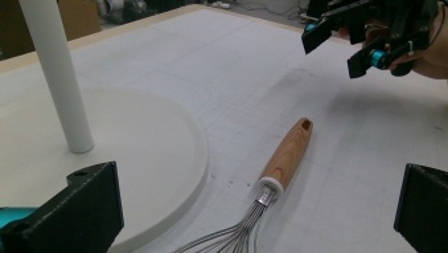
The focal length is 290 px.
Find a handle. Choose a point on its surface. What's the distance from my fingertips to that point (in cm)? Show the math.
Where the fingertips would meet: pixel (254, 178), depth ≈ 11.4 cm
Handle: pixel (278, 175), depth ≈ 21.8 cm
Forward = object depth - fingertip depth = 21.8 - 11.4 = 10.4 cm
Right of the fingertips ≈ 2.7 cm
Down from the fingertips ≈ 0.5 cm
Distance = √(forward² + right² + down²) = √(10.4² + 2.7² + 0.5²) = 10.8 cm
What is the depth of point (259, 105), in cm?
34.5
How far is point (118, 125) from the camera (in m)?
0.26
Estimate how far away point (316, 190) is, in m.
0.24
